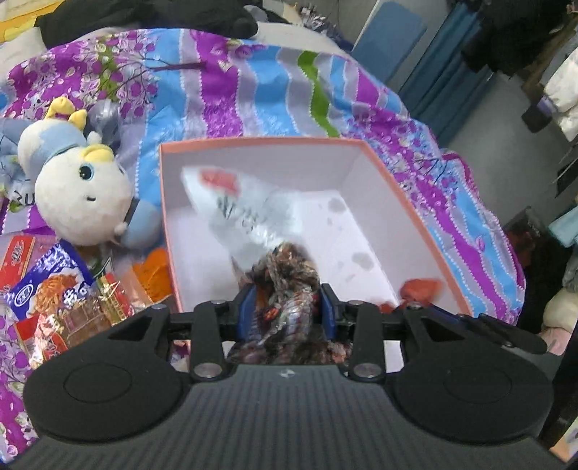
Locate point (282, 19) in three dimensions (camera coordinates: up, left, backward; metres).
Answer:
(1.016, 0.028, -1.038)

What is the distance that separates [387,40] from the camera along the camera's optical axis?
1.273 metres

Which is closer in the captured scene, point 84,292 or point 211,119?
point 84,292

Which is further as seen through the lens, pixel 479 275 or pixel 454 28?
pixel 454 28

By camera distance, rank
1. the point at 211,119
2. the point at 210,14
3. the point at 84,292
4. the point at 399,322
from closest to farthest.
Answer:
the point at 399,322 < the point at 84,292 < the point at 211,119 < the point at 210,14

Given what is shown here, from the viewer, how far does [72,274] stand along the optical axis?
22.6cm

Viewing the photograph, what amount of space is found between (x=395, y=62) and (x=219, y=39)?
1273 mm

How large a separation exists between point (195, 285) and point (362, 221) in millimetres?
288

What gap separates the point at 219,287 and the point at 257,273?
0.664 feet

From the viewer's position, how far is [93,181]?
23.2 centimetres

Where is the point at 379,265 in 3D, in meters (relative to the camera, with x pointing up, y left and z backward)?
(-0.063, -0.150, -0.421)

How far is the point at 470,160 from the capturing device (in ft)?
5.978

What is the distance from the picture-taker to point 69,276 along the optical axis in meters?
0.224

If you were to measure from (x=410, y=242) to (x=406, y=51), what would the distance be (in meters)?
1.424

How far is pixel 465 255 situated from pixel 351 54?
5.163 feet

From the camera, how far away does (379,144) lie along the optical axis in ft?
1.989

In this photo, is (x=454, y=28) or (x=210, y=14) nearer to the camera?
(x=210, y=14)

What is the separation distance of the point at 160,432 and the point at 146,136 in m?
0.473

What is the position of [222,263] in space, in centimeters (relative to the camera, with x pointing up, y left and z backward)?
(-4.9, 8.8, -35.2)

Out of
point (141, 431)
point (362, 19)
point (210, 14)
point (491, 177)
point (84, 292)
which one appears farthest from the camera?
point (491, 177)

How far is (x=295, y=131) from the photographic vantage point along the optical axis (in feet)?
1.830

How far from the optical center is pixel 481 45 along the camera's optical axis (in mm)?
785

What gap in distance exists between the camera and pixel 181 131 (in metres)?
0.437
